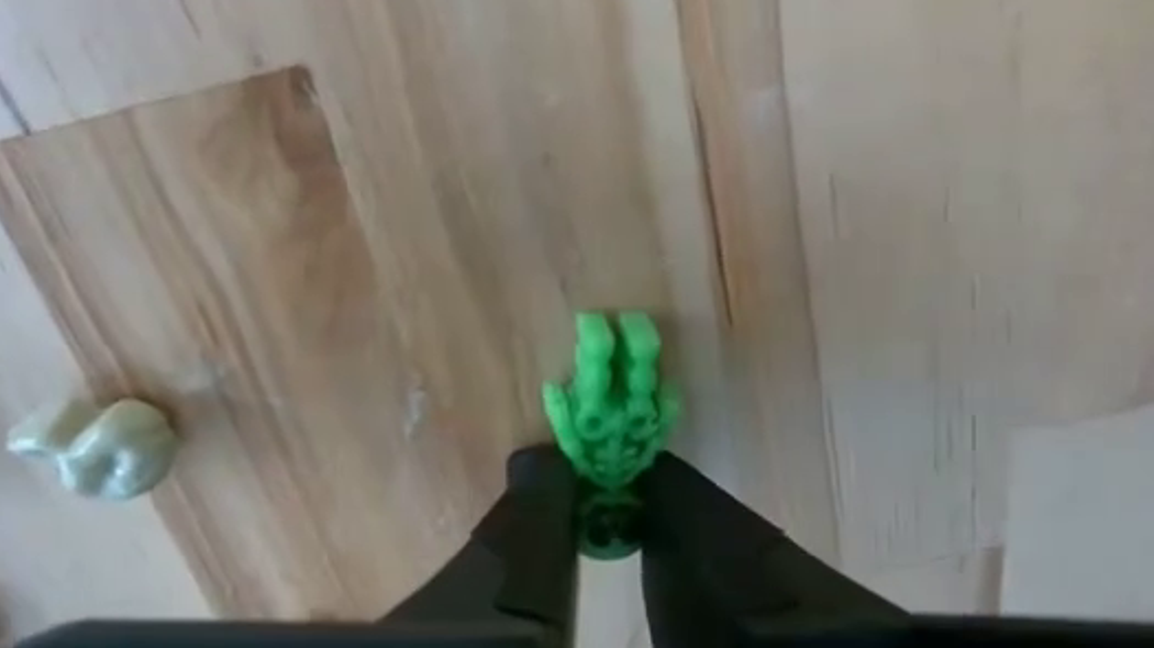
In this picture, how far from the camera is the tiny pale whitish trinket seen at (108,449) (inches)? 3.8 in
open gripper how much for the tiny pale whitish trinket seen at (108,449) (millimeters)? 12 mm
